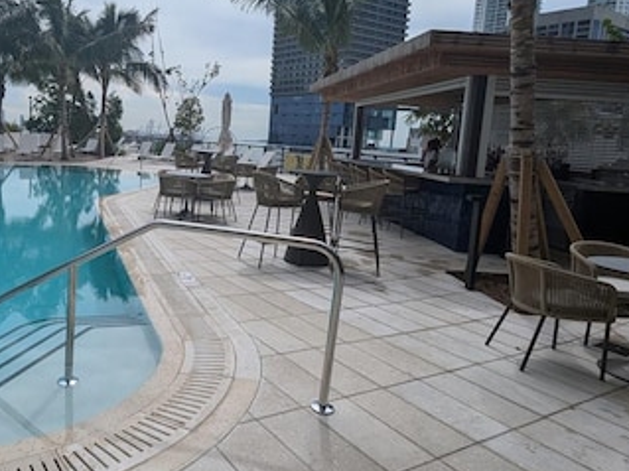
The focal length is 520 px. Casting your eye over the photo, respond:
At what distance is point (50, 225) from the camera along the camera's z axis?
8.67 meters

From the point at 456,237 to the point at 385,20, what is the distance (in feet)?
29.5

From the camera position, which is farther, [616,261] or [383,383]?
[616,261]

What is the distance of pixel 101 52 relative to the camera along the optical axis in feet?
64.2

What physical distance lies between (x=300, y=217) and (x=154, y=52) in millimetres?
20158

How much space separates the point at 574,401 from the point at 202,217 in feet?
20.9

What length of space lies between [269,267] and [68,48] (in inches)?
699

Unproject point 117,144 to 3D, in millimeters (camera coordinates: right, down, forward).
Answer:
(-10287, -4709, 25347)

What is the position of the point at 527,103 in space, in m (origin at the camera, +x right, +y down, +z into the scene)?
(2.07, -1.35, 5.66)

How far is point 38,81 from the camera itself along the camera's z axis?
2181 centimetres

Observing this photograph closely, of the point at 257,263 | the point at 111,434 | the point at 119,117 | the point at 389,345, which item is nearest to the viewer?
the point at 111,434

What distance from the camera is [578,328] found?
16.4ft

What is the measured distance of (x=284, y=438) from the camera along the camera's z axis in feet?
8.49

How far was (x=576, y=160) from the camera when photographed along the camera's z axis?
8.64 meters

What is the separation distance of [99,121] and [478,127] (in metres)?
21.0

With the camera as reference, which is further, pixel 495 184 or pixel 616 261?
pixel 495 184

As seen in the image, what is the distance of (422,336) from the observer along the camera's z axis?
427 cm

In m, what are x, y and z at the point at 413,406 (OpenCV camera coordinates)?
(0.50, 0.93, 3.09)

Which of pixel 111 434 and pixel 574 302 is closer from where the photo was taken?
pixel 111 434

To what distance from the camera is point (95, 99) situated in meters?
26.2

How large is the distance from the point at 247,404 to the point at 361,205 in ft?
12.9

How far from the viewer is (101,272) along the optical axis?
19.6ft

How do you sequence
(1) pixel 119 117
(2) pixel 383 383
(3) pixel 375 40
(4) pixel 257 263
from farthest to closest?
(1) pixel 119 117 → (3) pixel 375 40 → (4) pixel 257 263 → (2) pixel 383 383
